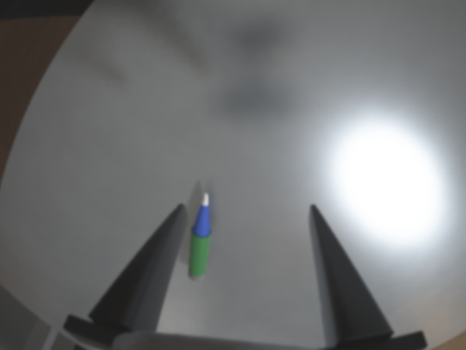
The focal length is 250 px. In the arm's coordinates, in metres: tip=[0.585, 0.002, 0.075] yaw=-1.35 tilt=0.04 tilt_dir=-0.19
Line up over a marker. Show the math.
Marker: at (200, 243)
Going straight down, the gripper lands at: (253, 146)
Offset right in the image ≈ -0.044 m
Offset up in the image ≈ -0.072 m
Image right, in the arm's axes = (cos(yaw), sin(yaw)) = (cos(-1.35), sin(-1.35)) = (0.219, -0.976)
Image up, in the arm's axes = (-sin(yaw), cos(yaw)) = (0.976, 0.219)
Move = offset right × image right + offset up × image up = -0.044 × (0.219, -0.976) + (-0.072) × (0.976, 0.219) = (-0.080, 0.027) m
Target = tip + move = (0.585, 0.002) + (-0.080, 0.027) = (0.505, 0.029) m
Length of the move = √((-0.080)² + 0.027²) = 0.084 m
Lined up before the move (within 0.02 m)? 0.084 ≥ 0.02, so no
